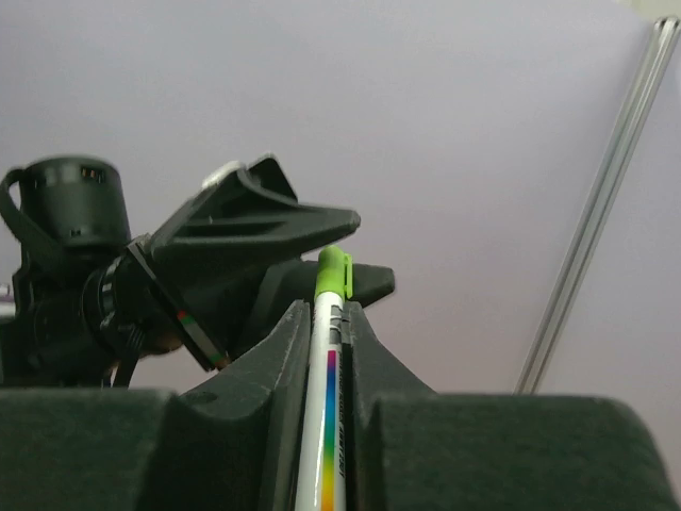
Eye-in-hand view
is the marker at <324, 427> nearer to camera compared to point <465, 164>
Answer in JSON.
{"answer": true}
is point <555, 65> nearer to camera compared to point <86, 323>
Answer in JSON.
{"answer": false}
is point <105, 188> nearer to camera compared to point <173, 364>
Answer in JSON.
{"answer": true}
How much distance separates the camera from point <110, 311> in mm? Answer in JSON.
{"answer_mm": 224}
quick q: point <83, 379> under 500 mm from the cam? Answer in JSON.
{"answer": true}
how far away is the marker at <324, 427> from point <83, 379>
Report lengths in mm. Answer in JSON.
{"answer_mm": 208}
